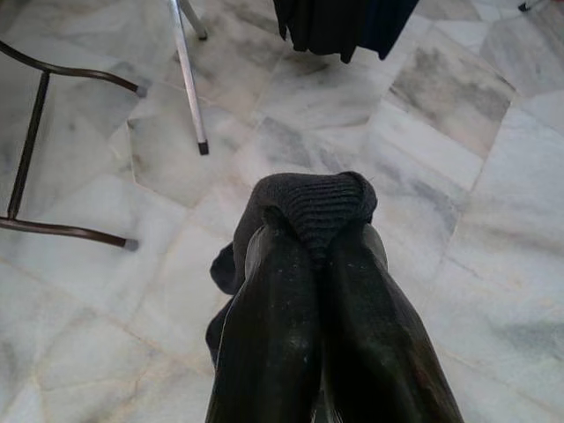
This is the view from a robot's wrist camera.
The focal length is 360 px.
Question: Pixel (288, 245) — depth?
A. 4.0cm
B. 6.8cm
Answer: B. 6.8cm

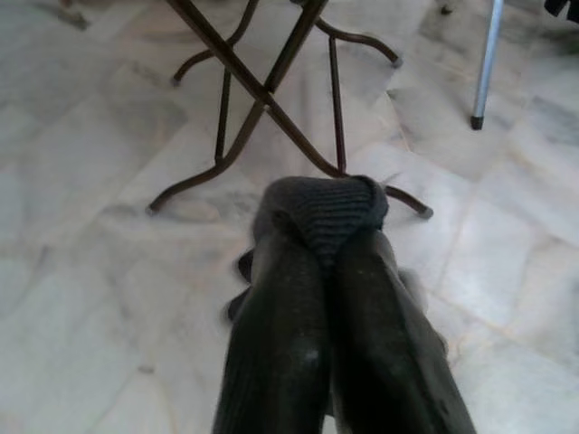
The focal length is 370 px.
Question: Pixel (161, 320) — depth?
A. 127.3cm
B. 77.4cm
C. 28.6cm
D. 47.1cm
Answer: B. 77.4cm

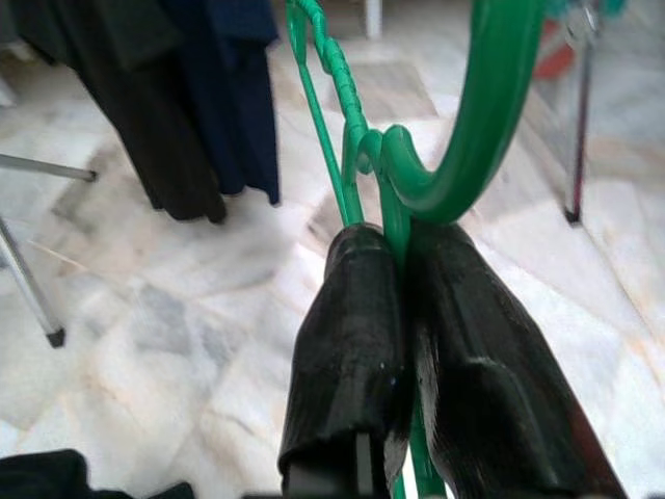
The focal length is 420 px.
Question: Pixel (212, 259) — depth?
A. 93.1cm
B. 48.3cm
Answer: A. 93.1cm

